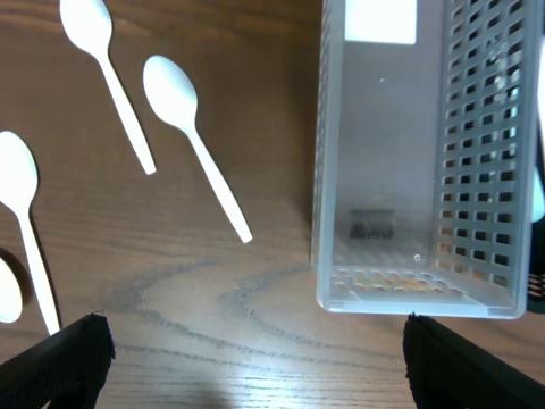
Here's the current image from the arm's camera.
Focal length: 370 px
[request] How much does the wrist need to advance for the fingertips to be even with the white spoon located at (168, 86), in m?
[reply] 0.239
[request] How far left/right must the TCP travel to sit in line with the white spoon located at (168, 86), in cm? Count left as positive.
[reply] 6.9
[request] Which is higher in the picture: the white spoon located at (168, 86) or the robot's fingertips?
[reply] the white spoon located at (168, 86)
